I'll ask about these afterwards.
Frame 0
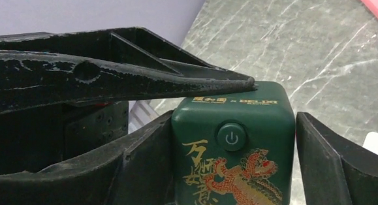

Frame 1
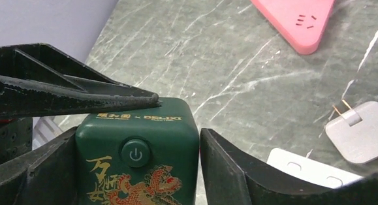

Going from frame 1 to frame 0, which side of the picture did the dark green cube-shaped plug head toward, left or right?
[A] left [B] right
[B]

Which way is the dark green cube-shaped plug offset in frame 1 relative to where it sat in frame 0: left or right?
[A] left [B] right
[A]

